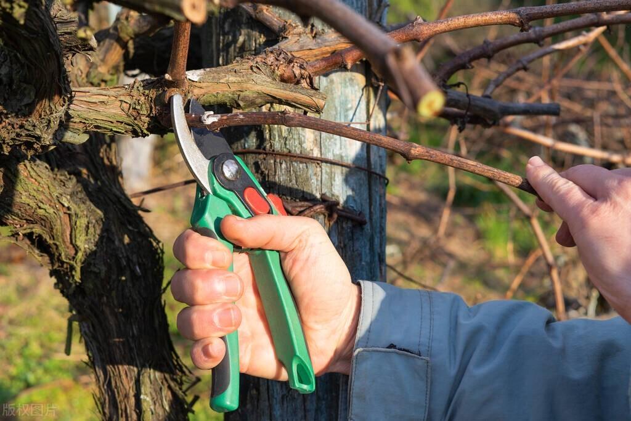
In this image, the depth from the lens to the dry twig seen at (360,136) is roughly 21.1 in.
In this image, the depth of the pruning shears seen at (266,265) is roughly 22.3 in.
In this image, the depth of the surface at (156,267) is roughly 26.7 in.
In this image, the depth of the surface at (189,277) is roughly 21.4 in.
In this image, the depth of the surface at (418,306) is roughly 23.7 in.
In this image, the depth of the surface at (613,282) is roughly 19.7 in.
